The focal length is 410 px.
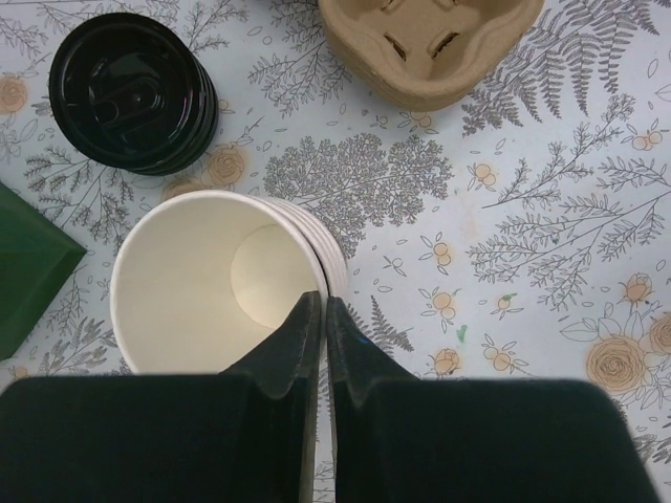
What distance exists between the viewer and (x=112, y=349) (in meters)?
0.31

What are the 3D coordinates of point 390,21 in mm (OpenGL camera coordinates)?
(39, 144, -251)

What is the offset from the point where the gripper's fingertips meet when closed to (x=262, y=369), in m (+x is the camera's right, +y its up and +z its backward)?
(-0.011, -0.004, 0.069)

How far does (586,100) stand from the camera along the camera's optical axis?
0.28 meters

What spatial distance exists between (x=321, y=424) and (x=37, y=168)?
29.0cm

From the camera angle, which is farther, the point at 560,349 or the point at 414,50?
the point at 560,349

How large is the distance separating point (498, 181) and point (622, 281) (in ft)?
0.36

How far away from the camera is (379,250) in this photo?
0.29 m

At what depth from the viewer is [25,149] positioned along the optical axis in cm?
31.0

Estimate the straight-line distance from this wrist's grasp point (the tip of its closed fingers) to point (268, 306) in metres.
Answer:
0.09

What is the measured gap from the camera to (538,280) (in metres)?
0.29

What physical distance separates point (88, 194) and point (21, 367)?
5.85 inches

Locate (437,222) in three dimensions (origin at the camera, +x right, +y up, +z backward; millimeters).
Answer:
(77, 23, -289)

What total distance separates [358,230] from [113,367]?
215 millimetres

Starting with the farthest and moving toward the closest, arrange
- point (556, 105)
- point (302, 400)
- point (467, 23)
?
point (556, 105) > point (467, 23) > point (302, 400)

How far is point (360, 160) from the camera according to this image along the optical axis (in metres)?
0.29

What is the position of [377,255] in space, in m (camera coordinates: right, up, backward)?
(0.036, 0.000, -0.293)

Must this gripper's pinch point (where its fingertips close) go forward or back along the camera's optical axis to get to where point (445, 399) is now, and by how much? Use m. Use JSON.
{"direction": "back", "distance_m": 0.117}

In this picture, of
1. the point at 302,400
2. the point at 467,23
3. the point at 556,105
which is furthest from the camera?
the point at 556,105

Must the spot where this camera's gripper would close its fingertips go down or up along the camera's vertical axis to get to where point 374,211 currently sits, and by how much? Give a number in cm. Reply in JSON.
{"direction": "up", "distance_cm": 4.9}

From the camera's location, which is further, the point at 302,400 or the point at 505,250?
the point at 505,250

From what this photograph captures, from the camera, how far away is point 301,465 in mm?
70

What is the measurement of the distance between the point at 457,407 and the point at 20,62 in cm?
39.7

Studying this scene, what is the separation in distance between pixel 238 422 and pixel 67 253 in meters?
0.31

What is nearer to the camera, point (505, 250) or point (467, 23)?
point (467, 23)

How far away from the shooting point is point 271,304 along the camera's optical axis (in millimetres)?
233

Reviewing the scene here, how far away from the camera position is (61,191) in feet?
1.01
